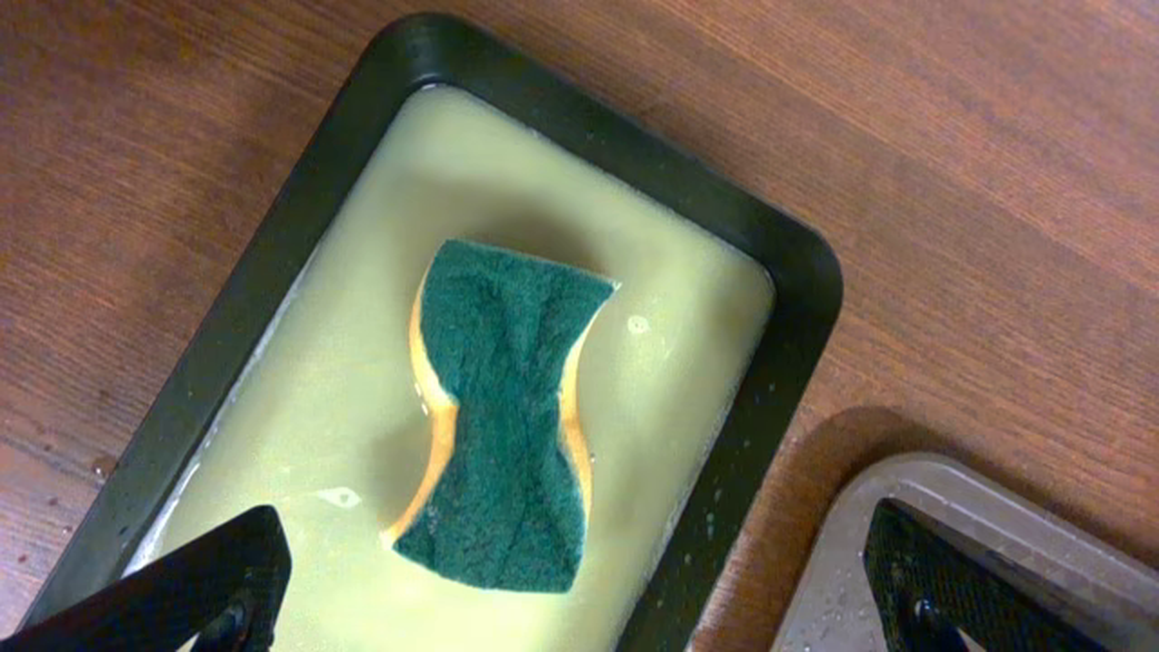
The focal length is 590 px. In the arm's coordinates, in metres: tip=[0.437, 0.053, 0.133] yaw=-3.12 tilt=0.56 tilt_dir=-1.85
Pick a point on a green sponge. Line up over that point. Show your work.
Green sponge: pixel (493, 524)
Spot straight below the gripper: (520, 447)
Gap right in the picture ≈ -0.009 m
Gap up in the picture ≈ -0.026 m
Picture right, in the arm's axes = (cos(yaw), sin(yaw)) = (cos(-3.12), sin(-3.12)) = (-1.000, -0.022)
Picture up, in the arm's axes = (-sin(yaw), cos(yaw)) = (0.022, -1.000)
Move = gap right × picture right + gap up × picture up = -0.009 × (-1.000, -0.022) + (-0.026) × (0.022, -1.000) = (0.008, 0.026) m
Target = tip + move = (0.437, 0.053) + (0.008, 0.026) = (0.445, 0.079) m
Length of the move = √(0.008² + 0.026²) = 0.027 m
Already lined up (within 0.02 m)? 0.027 ≥ 0.02, so no
